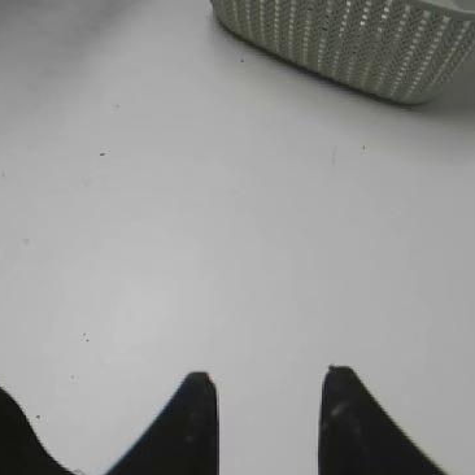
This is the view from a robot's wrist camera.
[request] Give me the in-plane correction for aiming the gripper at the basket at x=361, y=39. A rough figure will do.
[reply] right by 59mm / up by 49mm
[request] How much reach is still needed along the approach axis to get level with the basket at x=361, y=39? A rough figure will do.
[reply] 309mm
